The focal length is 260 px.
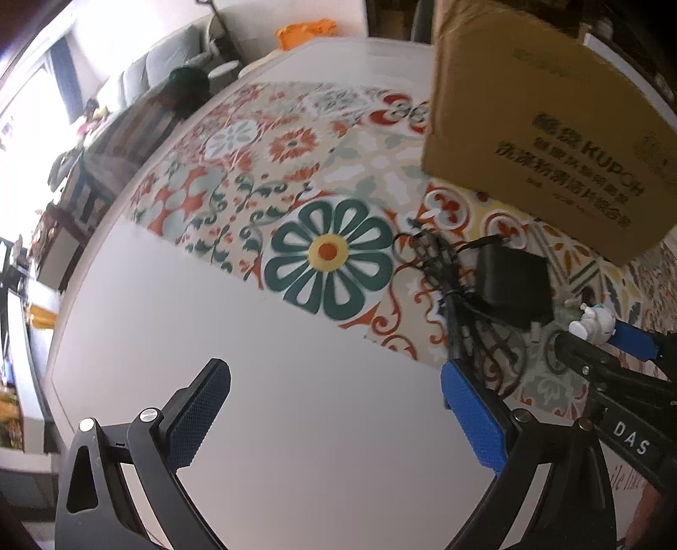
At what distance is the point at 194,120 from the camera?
29.4cm

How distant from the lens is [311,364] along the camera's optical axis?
152 millimetres

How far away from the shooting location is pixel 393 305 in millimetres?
159

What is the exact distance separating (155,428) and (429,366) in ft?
0.46

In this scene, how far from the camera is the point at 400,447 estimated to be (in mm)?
127

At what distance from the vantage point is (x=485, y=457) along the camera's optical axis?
0.06 meters

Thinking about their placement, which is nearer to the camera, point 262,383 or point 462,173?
point 262,383

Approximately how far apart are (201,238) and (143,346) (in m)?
0.11

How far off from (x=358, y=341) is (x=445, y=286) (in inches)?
2.37

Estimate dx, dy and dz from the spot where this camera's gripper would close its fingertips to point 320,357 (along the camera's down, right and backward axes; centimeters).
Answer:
(0.8, -0.9, -2.2)

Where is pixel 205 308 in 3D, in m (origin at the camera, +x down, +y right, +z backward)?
(0.016, -0.097, -0.175)

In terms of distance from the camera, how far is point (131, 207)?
0.792 ft

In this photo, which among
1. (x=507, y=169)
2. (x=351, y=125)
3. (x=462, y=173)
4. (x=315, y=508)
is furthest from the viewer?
(x=351, y=125)

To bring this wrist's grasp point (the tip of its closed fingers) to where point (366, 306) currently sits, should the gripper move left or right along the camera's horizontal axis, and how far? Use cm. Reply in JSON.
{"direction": "right", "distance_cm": 1.9}

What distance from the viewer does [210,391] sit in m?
0.09

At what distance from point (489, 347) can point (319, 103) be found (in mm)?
308

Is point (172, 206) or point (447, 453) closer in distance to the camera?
point (447, 453)

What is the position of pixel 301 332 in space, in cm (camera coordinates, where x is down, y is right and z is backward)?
(2.8, -2.1, -16.0)

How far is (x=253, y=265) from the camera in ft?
0.60

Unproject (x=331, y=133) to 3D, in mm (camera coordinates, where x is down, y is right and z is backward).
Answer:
(-156, -4, -229)

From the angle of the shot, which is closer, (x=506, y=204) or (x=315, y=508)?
(x=315, y=508)

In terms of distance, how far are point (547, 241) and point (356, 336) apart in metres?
0.18

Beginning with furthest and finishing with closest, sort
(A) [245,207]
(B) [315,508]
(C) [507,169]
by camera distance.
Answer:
(A) [245,207], (C) [507,169], (B) [315,508]

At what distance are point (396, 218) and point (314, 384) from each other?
0.416 feet

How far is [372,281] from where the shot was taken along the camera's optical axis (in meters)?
0.17

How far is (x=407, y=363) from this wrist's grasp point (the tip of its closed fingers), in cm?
4.6

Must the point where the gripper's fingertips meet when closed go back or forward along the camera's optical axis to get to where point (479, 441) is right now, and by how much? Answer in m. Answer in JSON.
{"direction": "back", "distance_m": 0.064}
